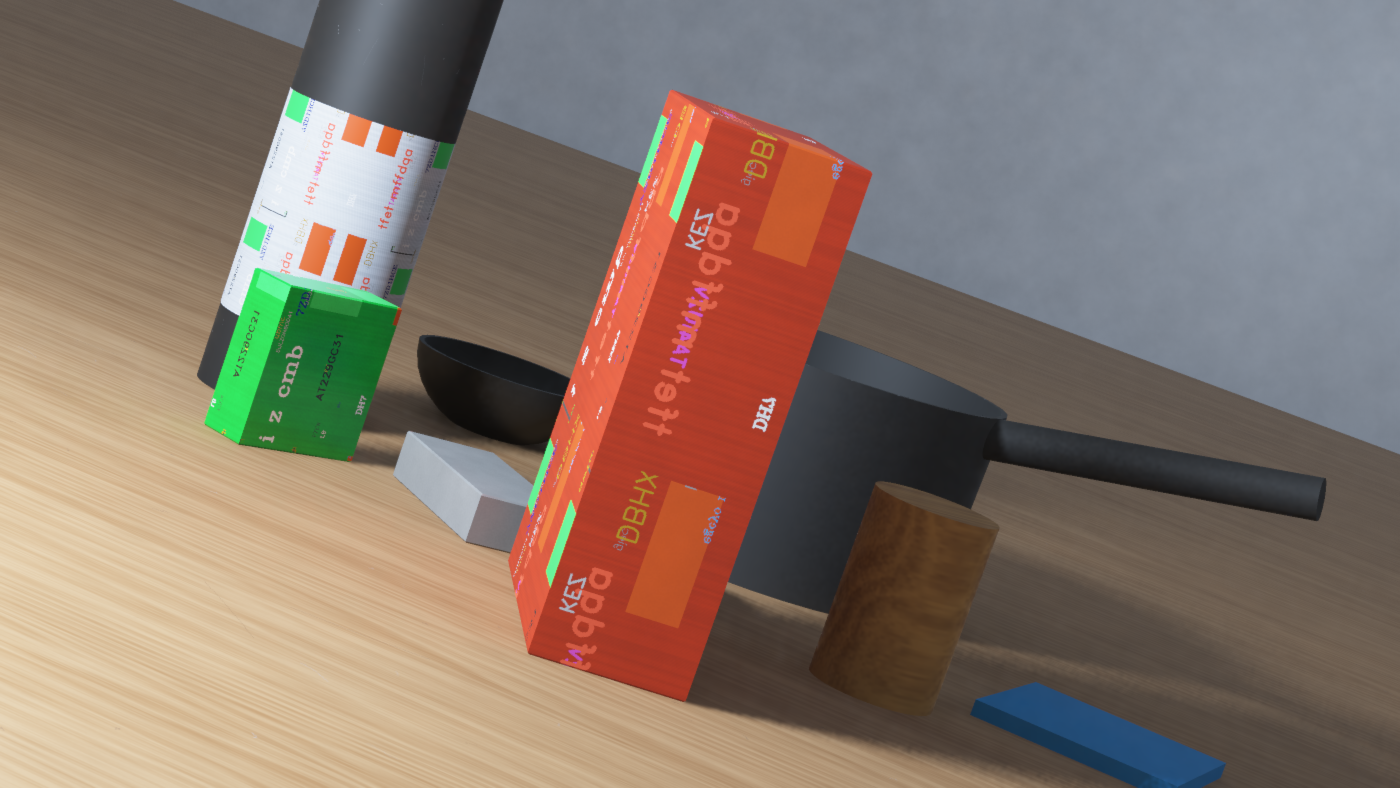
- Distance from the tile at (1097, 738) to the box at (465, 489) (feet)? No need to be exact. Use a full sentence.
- Taking depth into account, the box at (465, 489) and the tile at (1097, 738) are 1 foot apart.
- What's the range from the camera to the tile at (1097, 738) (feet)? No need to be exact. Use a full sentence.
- From the look of it, the tile at (1097, 738) is 4 feet from the camera.
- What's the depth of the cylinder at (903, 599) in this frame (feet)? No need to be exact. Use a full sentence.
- The cylinder at (903, 599) is at a depth of 4 feet.
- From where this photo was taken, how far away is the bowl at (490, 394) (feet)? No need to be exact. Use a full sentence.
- From where the picture was taken, the bowl at (490, 394) is about 5 feet away.
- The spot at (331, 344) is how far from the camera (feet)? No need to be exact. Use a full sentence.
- The spot at (331, 344) is at a depth of 5 feet.
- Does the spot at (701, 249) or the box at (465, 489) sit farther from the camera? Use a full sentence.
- Measured from the camera, the farther of the spot at (701, 249) and the box at (465, 489) is the box at (465, 489).
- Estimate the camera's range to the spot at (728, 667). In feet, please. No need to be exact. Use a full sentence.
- From the look of it, the spot at (728, 667) is 4 feet from the camera.
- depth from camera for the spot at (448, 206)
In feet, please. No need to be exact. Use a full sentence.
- The spot at (448, 206) is at a depth of 9 feet.
